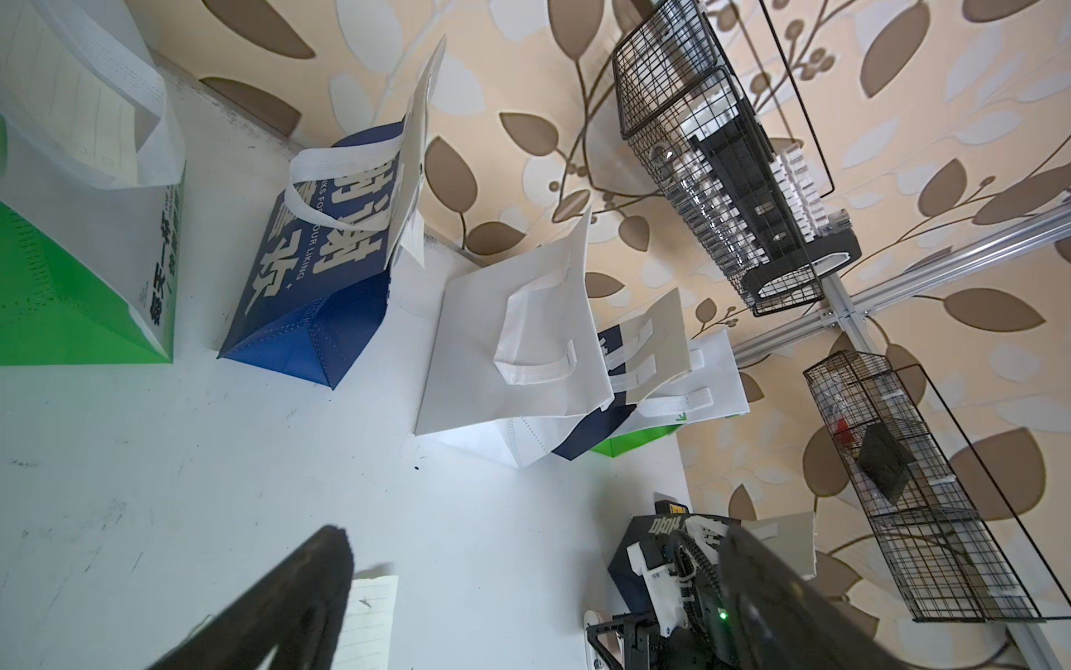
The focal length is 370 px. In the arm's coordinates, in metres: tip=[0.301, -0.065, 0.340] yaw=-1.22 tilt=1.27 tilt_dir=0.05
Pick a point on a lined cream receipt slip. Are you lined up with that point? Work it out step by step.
Lined cream receipt slip: pixel (95, 115)
Where the gripper would land if lowered vertically: (228, 620)
Offset right in the image ≈ -0.186 m
Offset up in the image ≈ 0.201 m
Image right, in the arm's axes = (cos(yaw), sin(yaw)) = (cos(-1.22), sin(-1.22)) = (0.344, -0.939)
Image up, in the arm's axes = (-sin(yaw), cos(yaw)) = (0.939, 0.344)
Move = offset right · image right + offset up · image up = -0.186 · (0.344, -0.939) + 0.201 · (0.939, 0.344) = (0.125, 0.244) m
Goal = tip + move = (0.301, -0.065) + (0.125, 0.244) = (0.426, 0.179) m
Length of the move = √(0.125² + 0.244²) = 0.274 m
Lined up (within 0.02 m)? 0.274 ≥ 0.02, so no
